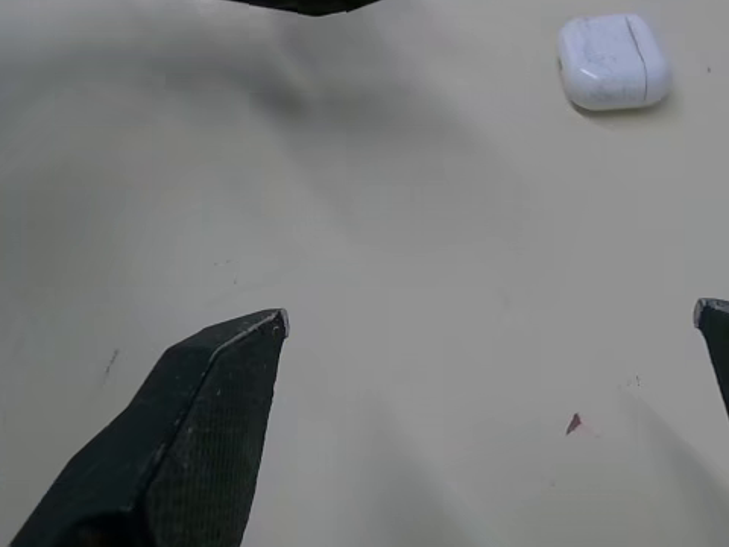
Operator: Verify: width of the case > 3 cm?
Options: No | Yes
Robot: Yes
